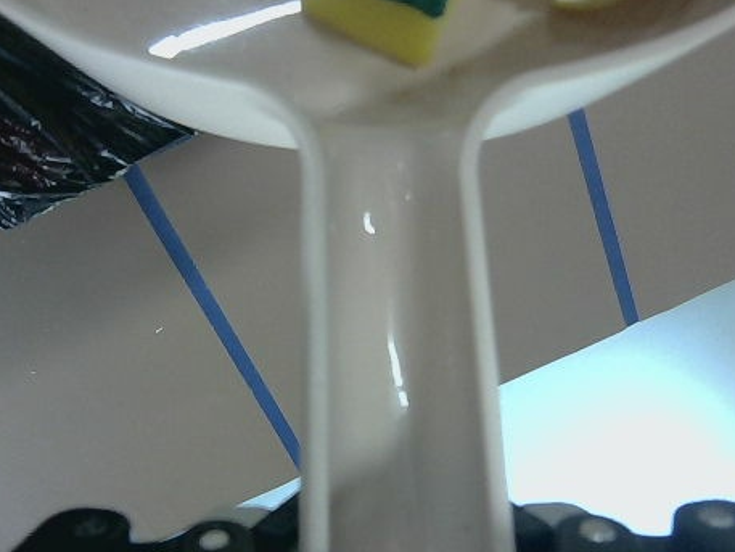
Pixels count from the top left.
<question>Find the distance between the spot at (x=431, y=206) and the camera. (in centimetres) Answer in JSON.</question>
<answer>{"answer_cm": 14.0}</answer>
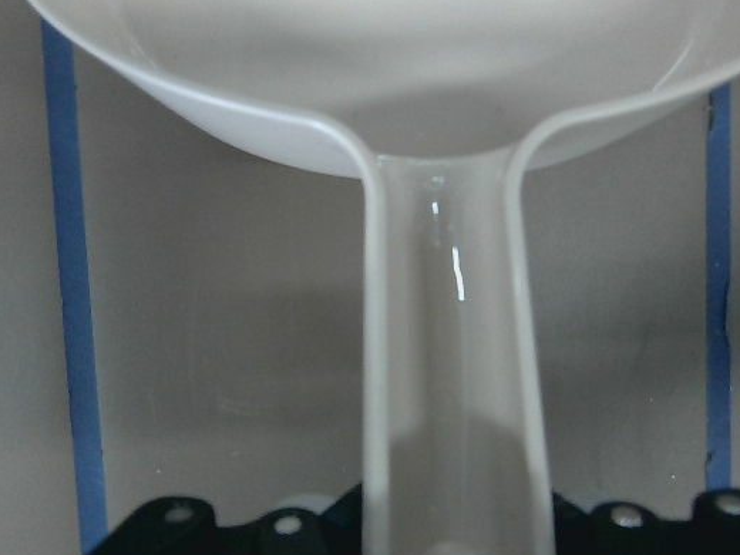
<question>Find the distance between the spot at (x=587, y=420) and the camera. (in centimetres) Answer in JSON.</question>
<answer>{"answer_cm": 25.1}</answer>
